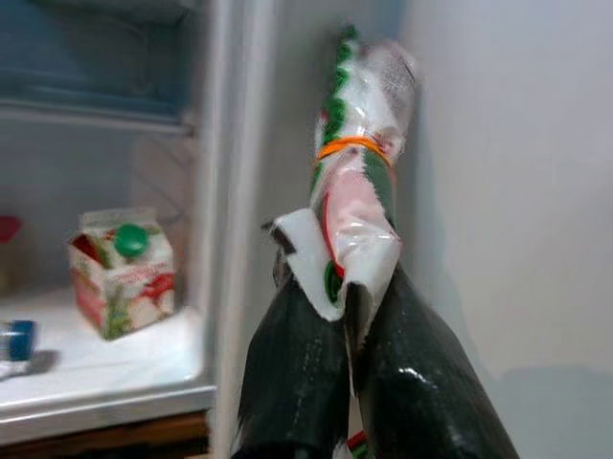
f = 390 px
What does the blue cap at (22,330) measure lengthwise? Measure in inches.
1.2
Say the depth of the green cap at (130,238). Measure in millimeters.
342
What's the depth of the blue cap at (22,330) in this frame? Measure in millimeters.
305
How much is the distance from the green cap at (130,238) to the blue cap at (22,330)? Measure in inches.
4.2
